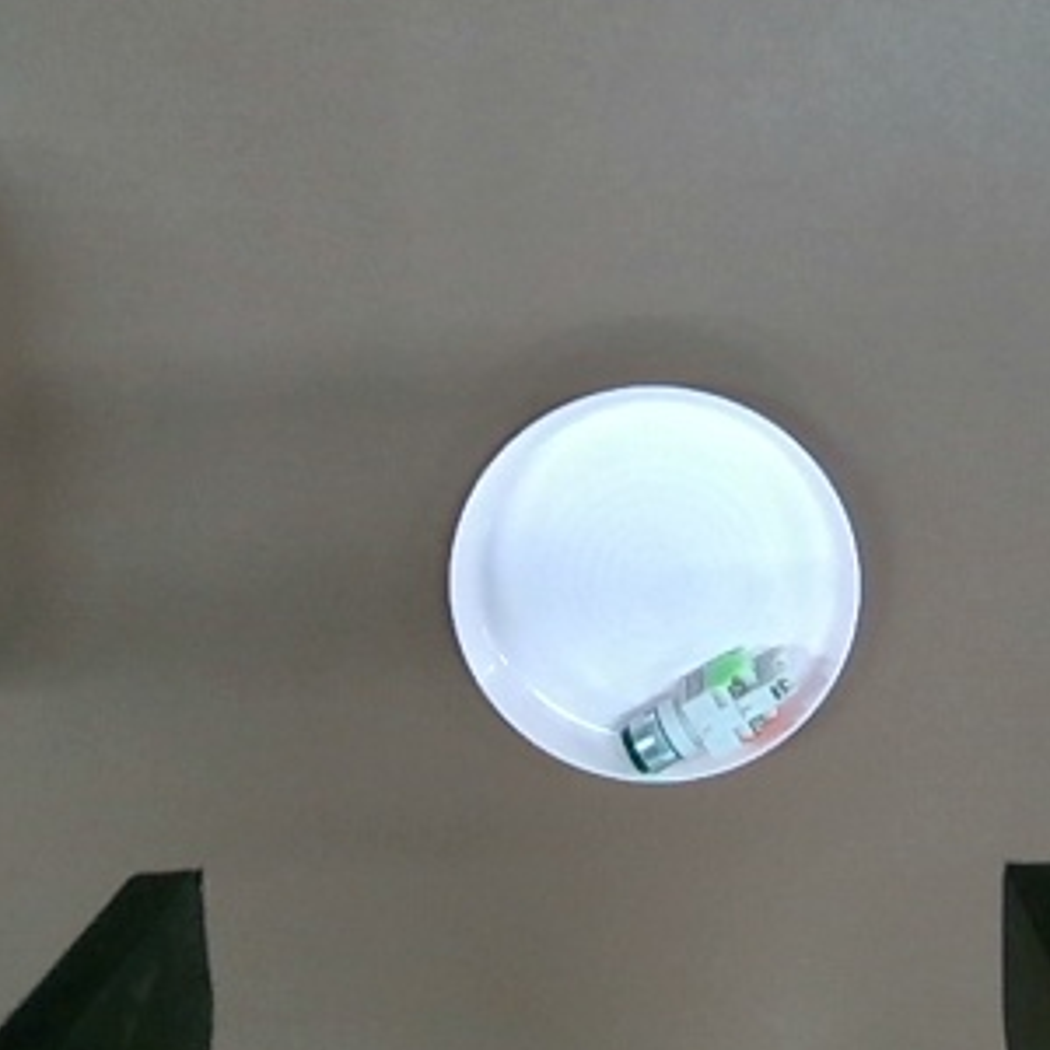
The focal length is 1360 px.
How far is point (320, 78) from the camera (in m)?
0.59
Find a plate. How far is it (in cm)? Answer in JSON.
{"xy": [652, 533], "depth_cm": 62.0}
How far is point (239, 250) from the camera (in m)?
0.60
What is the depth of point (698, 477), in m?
0.61
